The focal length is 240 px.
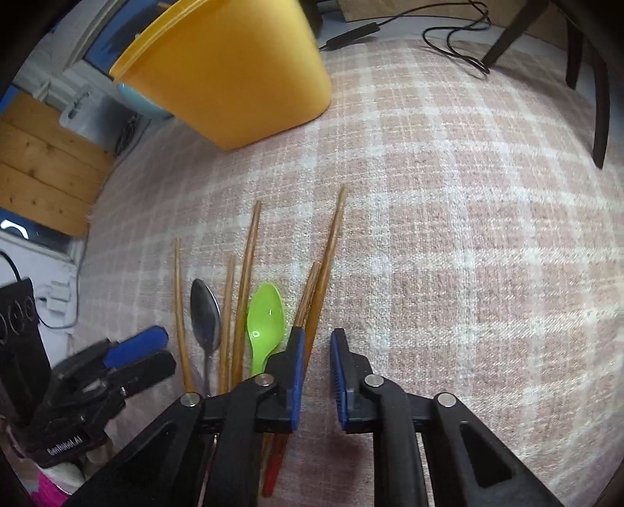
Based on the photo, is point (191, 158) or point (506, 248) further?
point (191, 158)

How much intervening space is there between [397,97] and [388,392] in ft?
0.666

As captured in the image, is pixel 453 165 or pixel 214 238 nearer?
pixel 453 165

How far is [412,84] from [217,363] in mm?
273

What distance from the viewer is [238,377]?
0.141 metres

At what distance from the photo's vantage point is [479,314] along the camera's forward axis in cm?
10.3

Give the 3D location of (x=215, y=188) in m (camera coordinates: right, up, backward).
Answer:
(-0.088, 0.074, -0.193)

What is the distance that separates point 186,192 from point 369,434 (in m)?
0.256

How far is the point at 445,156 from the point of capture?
0.126m

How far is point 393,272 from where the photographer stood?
4.91 inches

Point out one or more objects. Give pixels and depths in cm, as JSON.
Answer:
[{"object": "green spoon", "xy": [265, 316], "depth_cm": 13.9}]

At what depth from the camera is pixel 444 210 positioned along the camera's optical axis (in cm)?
12.1

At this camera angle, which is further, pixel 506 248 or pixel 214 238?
pixel 214 238

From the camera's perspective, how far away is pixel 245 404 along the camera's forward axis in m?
0.066

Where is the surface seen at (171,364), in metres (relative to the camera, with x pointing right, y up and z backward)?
(-0.085, -0.055, -0.117)

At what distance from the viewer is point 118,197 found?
306 mm

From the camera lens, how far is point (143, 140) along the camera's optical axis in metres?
0.332

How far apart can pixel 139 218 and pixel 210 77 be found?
217mm
